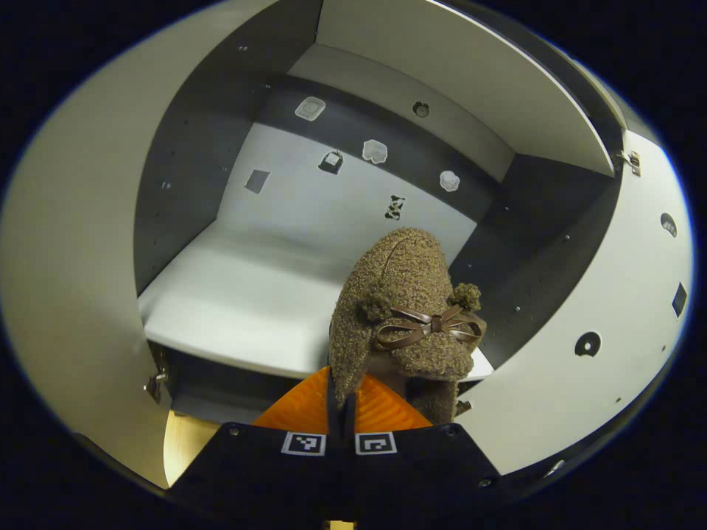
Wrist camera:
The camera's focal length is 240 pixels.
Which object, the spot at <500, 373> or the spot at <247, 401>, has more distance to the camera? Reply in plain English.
The spot at <500, 373>, by depth.

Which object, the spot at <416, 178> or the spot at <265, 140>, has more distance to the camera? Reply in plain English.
The spot at <416, 178>, by depth.

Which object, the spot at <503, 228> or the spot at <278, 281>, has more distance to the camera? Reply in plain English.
The spot at <503, 228>, by depth.

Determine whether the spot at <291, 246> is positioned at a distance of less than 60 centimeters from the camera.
yes

